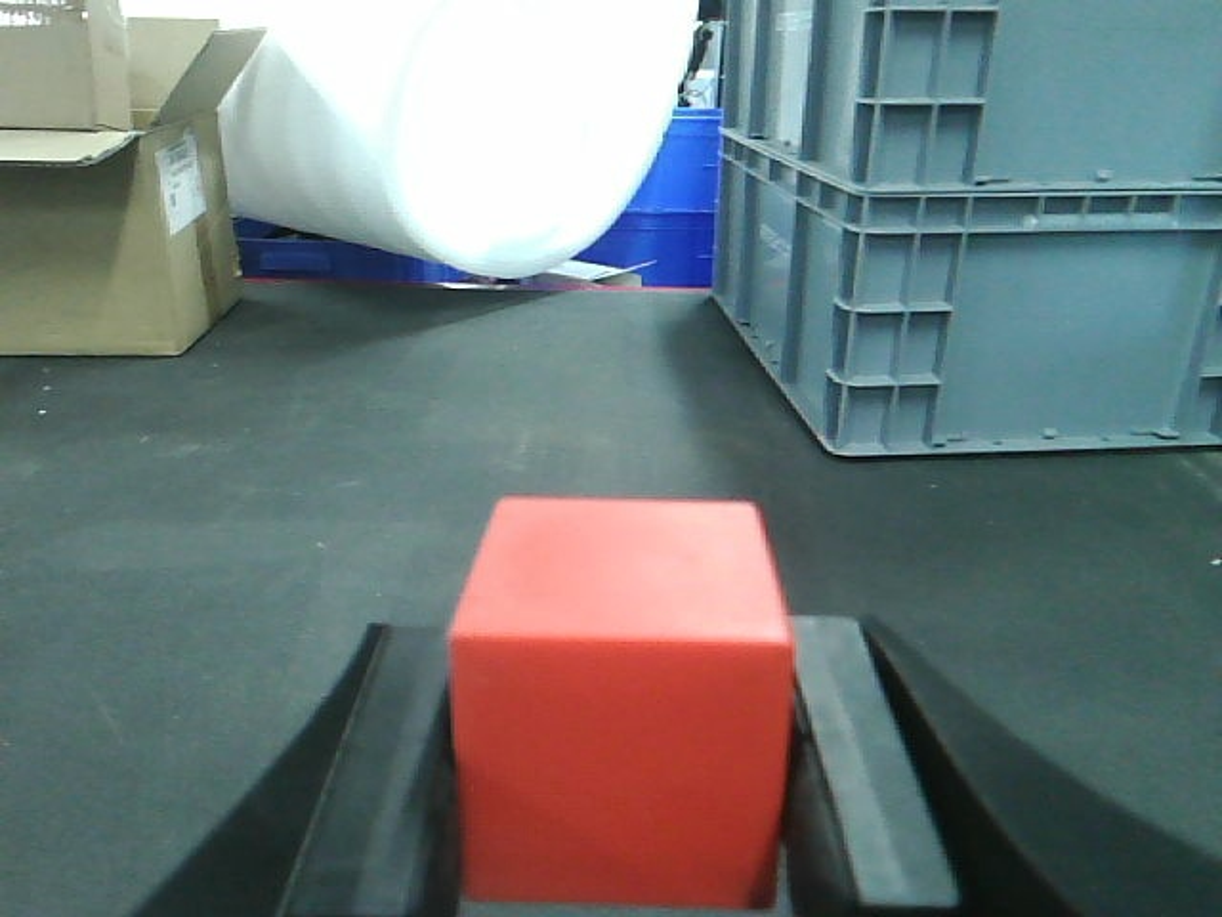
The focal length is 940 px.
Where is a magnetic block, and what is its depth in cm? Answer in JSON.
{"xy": [621, 644], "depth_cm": 8.5}
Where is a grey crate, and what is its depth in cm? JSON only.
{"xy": [923, 323], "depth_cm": 83.0}
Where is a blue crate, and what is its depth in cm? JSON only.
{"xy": [676, 239], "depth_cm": 167.4}
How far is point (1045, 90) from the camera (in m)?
0.757
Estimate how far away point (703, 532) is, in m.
0.104
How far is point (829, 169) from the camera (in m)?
0.838
